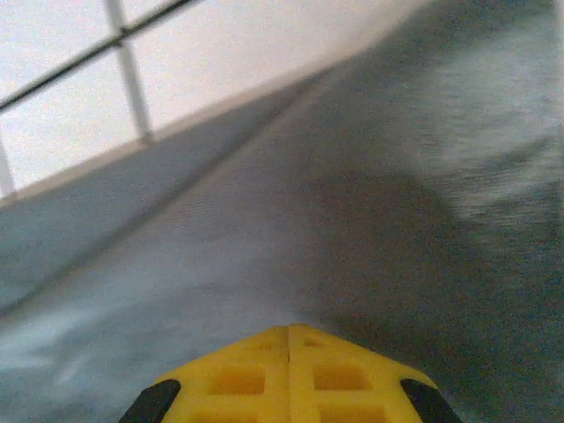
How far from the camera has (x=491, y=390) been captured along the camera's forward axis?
8.7 cm

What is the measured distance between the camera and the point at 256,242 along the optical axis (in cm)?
11.0

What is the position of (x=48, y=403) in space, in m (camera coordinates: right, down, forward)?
(-0.127, 0.103, 0.188)

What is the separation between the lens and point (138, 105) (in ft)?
0.401

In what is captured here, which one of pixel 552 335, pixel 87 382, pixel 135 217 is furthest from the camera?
pixel 87 382

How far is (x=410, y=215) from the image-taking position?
0.289ft

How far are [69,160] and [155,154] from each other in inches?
1.95

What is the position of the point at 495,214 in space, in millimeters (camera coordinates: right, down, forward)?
(49, 0, 80)

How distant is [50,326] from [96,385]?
0.039m

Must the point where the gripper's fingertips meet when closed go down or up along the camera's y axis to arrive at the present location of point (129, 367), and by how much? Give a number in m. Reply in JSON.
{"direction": "down", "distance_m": 0.032}

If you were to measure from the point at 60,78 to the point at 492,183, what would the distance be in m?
0.156

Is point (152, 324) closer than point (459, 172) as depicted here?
No

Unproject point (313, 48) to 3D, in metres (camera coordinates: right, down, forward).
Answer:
(0.008, -0.044, 0.092)

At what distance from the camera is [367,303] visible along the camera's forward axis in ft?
0.319

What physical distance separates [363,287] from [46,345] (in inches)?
6.81

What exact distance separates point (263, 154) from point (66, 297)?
0.126 meters

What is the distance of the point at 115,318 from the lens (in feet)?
0.489

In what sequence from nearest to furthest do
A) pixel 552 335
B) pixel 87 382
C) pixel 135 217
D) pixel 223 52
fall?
pixel 552 335, pixel 223 52, pixel 135 217, pixel 87 382

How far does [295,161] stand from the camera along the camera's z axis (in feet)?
0.326

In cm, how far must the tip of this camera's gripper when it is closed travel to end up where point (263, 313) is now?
2.3

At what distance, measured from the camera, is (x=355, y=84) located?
88mm

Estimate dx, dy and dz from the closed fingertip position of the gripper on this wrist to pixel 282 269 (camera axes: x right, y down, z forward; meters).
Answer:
(-0.002, -0.018, 0.015)

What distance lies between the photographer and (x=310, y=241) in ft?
0.334

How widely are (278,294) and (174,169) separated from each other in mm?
55

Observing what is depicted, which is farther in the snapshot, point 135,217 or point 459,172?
point 135,217

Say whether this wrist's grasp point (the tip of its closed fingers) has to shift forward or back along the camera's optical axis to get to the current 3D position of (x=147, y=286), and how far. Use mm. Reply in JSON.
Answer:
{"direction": "forward", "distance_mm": 43}

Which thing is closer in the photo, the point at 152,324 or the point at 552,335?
the point at 552,335
